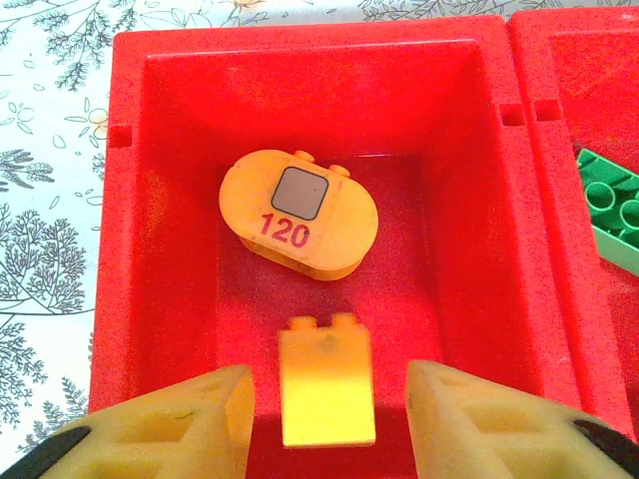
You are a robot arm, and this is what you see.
Operator: Lateral avoidance of the green brick near 611,205: which direction should the gripper move?
Robot: Left.
Operator: Judging by the image, which way, down or up, should the orange-yellow brick near 327,404 go to reach the green brick near 611,205?
Robot: Up.
Operator: Is the orange-yellow brick near 327,404 found to the left or right of the green brick near 611,205 in this wrist-cam image?
Robot: Left.
